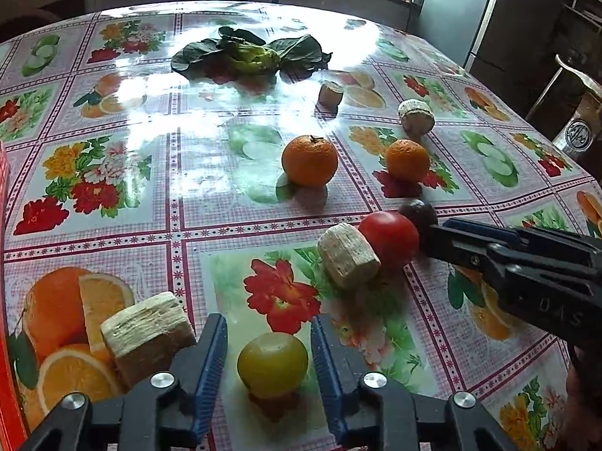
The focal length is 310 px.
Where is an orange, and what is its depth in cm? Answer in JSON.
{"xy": [308, 159], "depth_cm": 17.6}
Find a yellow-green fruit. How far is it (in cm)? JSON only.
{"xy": [273, 362], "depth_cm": 10.4}
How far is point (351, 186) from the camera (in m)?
0.20
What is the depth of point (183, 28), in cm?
31.3
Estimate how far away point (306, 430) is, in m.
0.11
